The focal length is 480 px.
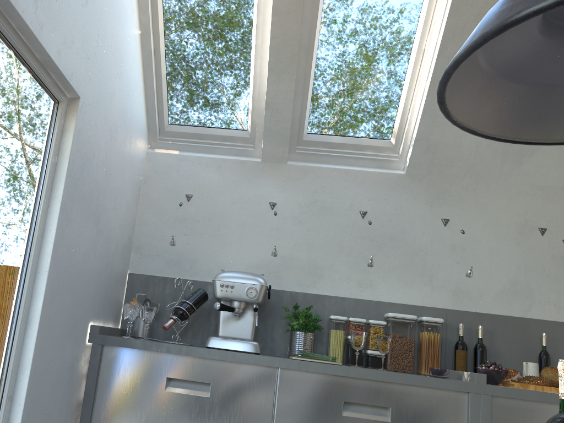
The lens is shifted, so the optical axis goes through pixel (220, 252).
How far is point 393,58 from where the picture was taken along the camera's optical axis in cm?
301

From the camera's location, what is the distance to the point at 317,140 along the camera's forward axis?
11.0 ft

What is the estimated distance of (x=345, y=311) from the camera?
3101 mm

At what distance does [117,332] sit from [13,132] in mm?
1472

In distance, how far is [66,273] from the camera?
2.28 meters

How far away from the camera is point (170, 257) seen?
3.27 meters

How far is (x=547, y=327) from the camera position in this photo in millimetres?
2982

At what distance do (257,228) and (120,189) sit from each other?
3.08ft

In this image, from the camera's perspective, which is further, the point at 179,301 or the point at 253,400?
the point at 179,301

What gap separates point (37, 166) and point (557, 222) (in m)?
3.14

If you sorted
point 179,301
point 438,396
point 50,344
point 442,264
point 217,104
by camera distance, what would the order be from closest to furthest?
1. point 50,344
2. point 438,396
3. point 179,301
4. point 442,264
5. point 217,104

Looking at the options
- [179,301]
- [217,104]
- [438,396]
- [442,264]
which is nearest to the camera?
[438,396]

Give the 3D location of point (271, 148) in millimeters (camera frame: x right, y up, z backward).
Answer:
(344, 711, -3289)

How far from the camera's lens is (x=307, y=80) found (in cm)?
313

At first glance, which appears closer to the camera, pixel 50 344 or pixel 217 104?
pixel 50 344

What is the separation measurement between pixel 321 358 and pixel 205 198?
1.34m

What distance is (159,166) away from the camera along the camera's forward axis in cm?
341

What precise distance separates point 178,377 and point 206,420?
0.26 meters

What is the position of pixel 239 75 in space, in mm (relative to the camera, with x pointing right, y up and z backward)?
(125, 1179, -3210)

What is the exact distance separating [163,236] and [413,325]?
1698mm

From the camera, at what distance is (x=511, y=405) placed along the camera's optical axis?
7.95 ft

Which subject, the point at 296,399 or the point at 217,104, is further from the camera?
the point at 217,104

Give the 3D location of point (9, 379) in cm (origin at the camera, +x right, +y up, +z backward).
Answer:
(-88, -52, -198)
